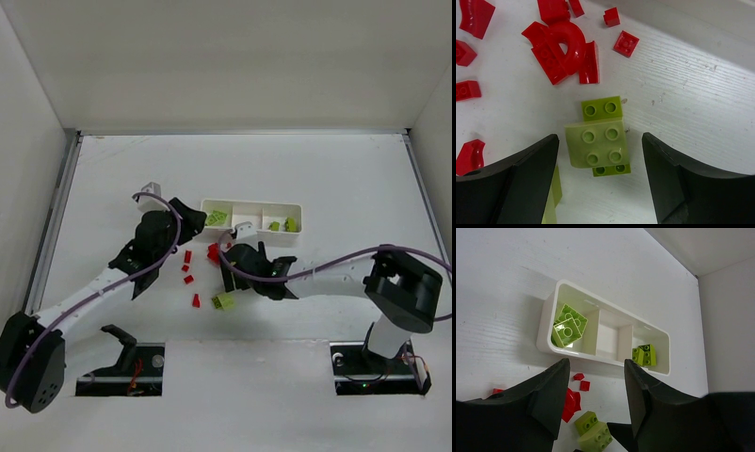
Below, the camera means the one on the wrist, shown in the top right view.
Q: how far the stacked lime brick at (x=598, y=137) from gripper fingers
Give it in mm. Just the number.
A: 23
